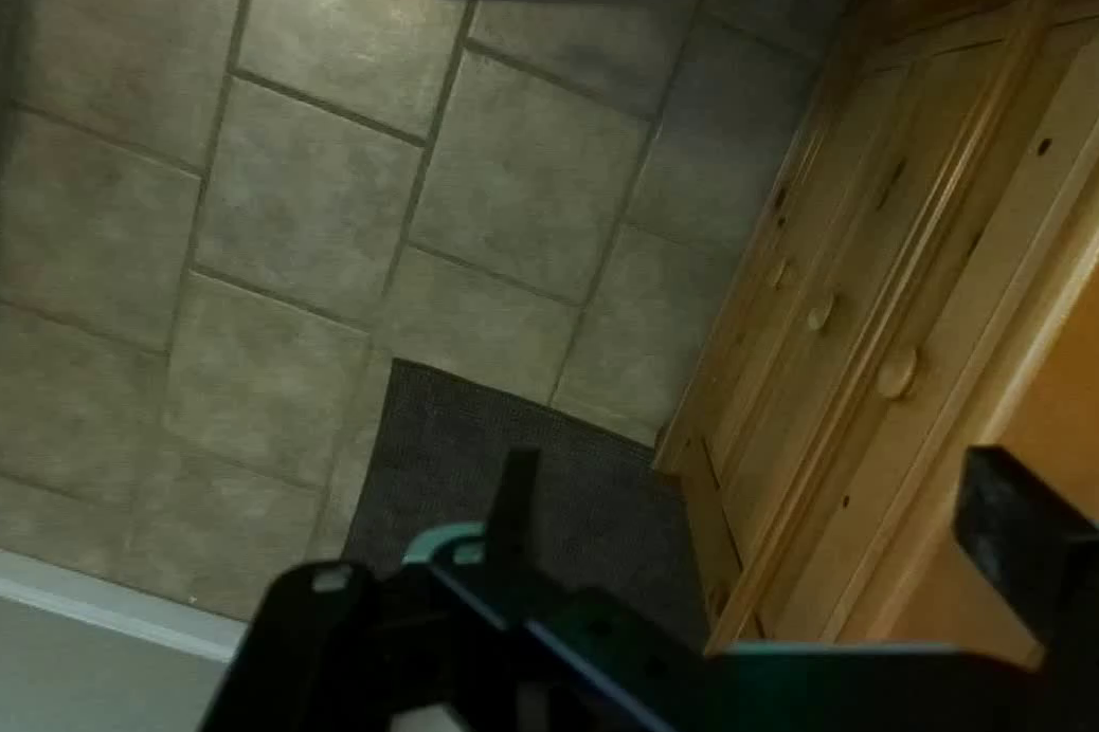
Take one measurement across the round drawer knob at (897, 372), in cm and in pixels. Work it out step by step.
Physical size ≈ 4.0 cm
Edges: (886, 399), (907, 348)
Size in the image = √((907 - 886)² + (399 - 348)²) = 55 px
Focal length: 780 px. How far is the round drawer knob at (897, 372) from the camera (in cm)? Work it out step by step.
Distance from the camera = focal length × physical size / size in the image = 780 × 4.0 / 55 = 56.7 cm
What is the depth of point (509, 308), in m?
1.227
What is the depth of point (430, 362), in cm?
125.3
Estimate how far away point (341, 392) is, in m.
1.275
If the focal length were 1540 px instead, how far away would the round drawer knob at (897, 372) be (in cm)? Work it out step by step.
Distance from the camera = focal length × physical size / size in the image = 1540 × 4.0 / 55 = 112.0 cm
